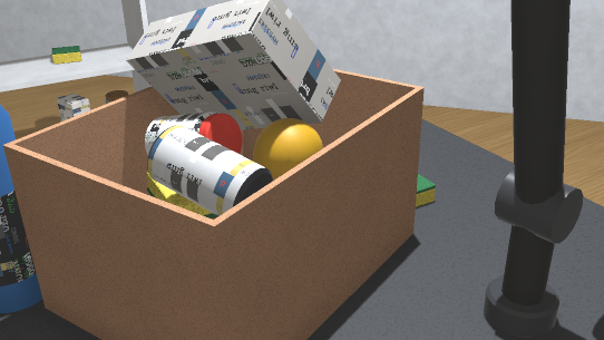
Prompt: Compute the depth of the spot at pixel [196, 256] in camera coordinates. I need it in centimeters.
Response: 59.2 cm

Prompt: What's the z-distance of the box located at [237, 62] from the camera in centimeters?
Response: 73.7 cm

Prompt: Is the spot at pixel [151, 29] in front of the can located at [204, 170], as seen from the camera?
Response: no

Prompt: Give me the depth of the spot at pixel [487, 277]. I need it in centimeters.
Response: 85.4 cm

Prompt: How far away does the spot at pixel [313, 327] sit from the point where this was shot in centimeters?
Response: 76.2 cm

Prompt: How far is the spot at pixel [487, 277] away from the spot at pixel [313, 327] in centimeters?
Response: 24.8 cm

Prompt: From where this photo was taken, how far away is the spot at pixel [570, 265] in centimeters?
Response: 87.2 cm

